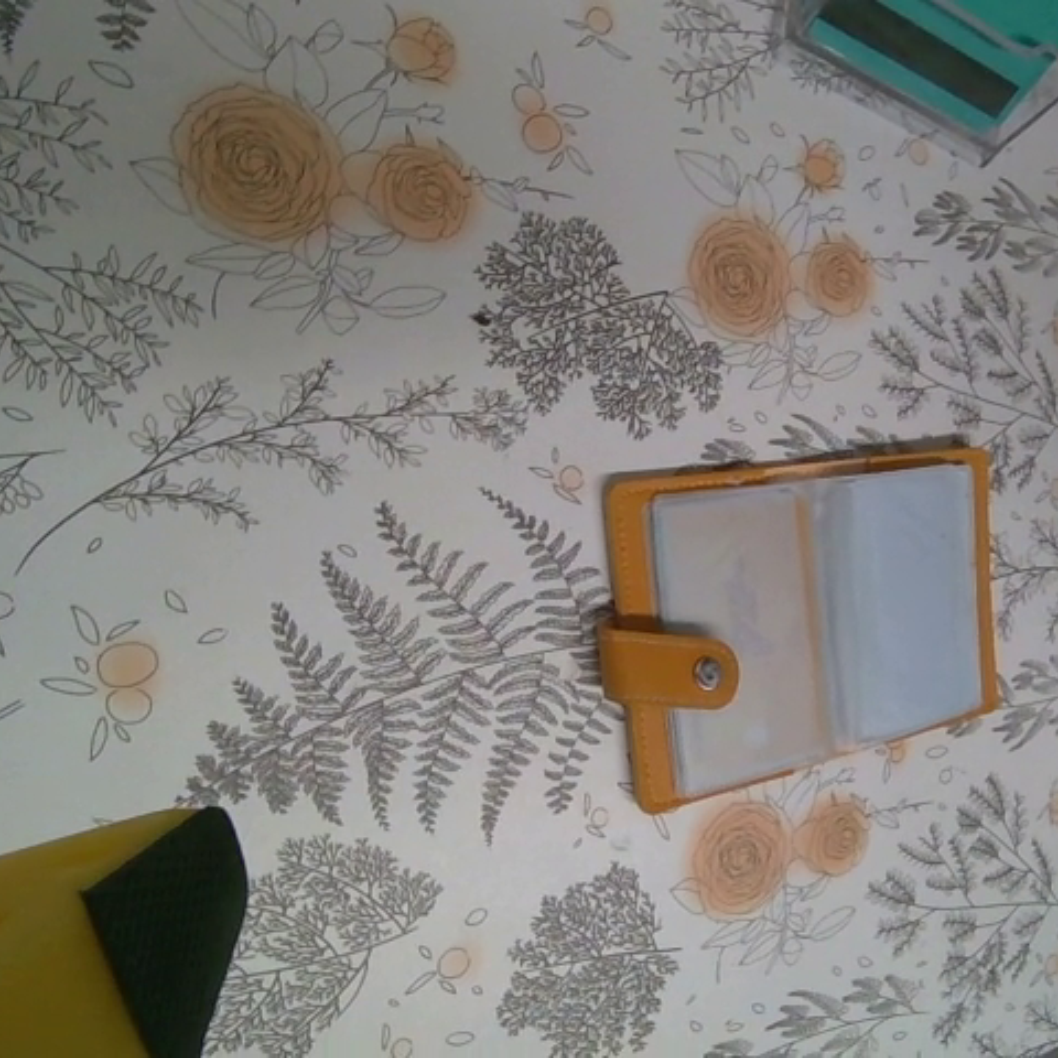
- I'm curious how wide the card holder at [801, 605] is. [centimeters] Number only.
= 10.1
